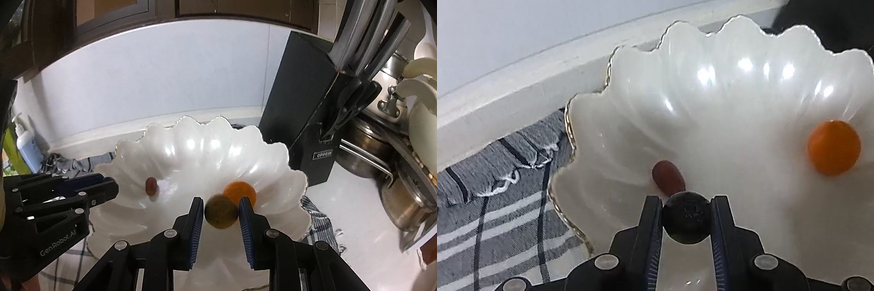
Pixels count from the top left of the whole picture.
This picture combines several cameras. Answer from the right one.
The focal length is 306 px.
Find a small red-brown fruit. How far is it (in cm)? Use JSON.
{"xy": [669, 177], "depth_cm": 21.5}
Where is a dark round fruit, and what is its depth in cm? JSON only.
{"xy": [686, 217], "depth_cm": 11.6}
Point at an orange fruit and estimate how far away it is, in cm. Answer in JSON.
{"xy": [834, 147], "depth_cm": 21.6}
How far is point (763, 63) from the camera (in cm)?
27.6
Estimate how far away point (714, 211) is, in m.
0.112
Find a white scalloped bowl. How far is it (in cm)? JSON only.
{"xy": [754, 87], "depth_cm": 27.8}
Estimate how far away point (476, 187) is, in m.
0.217
